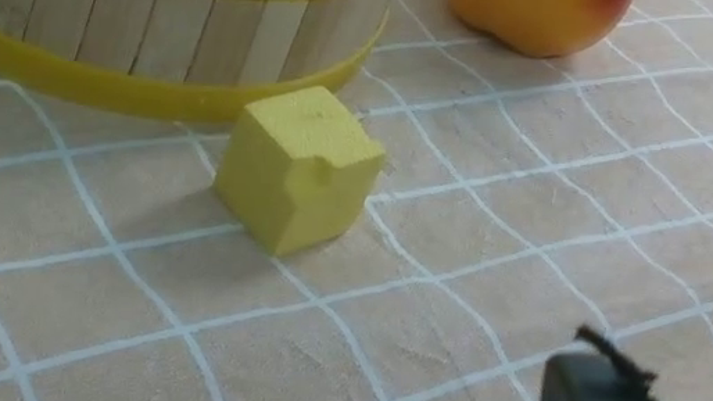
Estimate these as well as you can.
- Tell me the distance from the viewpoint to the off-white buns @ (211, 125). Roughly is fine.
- not found
- Give a pixel on the steamer basket, and its distance along the optical axis in mm.
- (107, 21), 392 mm
